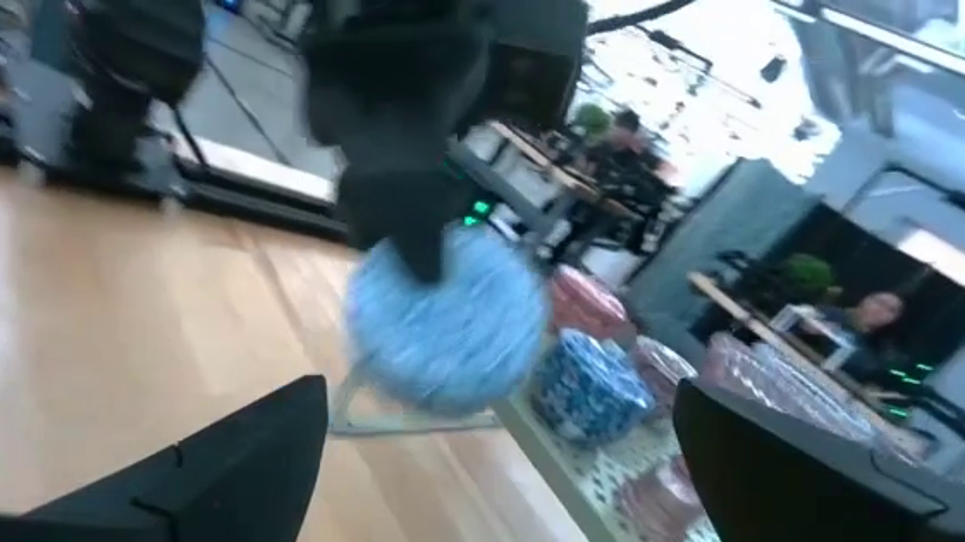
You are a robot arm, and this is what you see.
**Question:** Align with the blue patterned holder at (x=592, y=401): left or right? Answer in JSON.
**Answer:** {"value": "right"}

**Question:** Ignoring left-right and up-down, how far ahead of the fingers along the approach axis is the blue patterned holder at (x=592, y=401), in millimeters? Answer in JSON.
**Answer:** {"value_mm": 164}

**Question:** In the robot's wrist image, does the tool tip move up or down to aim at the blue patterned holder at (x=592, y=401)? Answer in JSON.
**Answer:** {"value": "down"}

